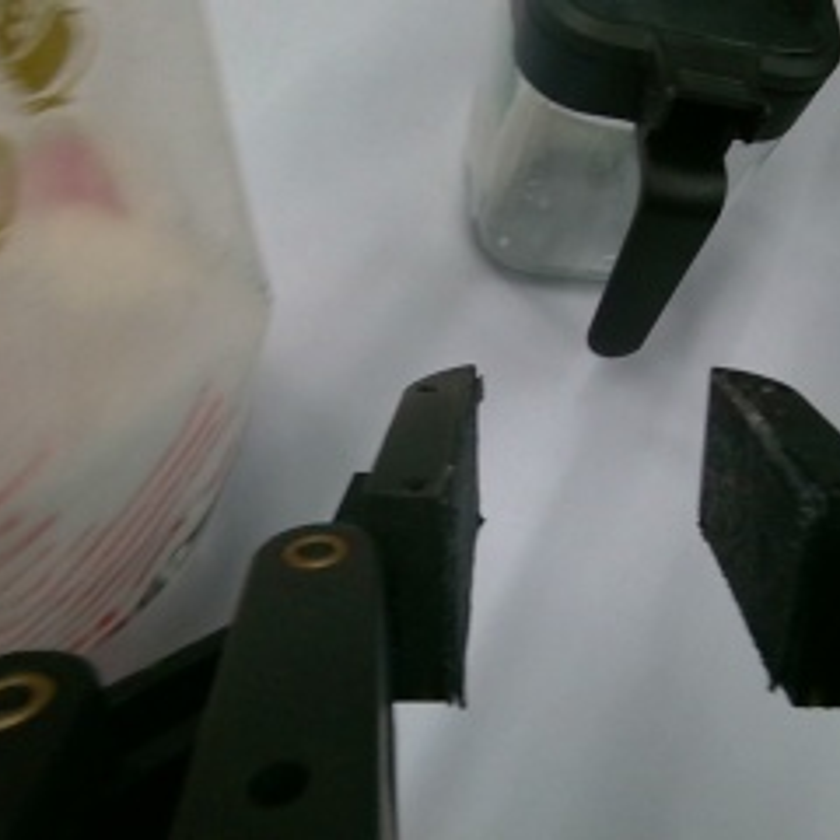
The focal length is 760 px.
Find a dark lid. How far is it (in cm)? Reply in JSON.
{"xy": [617, 57], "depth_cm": 15.3}
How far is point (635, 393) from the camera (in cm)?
22.3
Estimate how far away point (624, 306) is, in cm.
18.3
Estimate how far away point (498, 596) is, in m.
0.190
